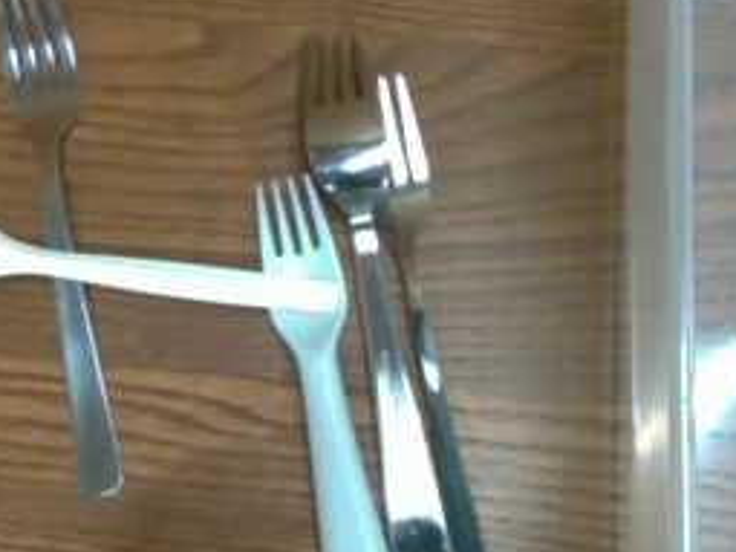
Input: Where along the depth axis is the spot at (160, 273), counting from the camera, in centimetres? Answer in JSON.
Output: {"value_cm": 30.6}
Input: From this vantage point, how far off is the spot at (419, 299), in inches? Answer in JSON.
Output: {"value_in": 12.0}
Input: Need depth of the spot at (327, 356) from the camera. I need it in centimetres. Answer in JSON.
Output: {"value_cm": 29.8}
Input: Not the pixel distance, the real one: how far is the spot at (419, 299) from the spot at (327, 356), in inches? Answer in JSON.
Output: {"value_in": 1.4}
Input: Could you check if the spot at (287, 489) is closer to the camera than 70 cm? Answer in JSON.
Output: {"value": true}
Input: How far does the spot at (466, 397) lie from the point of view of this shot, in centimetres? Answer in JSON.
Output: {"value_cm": 29.7}
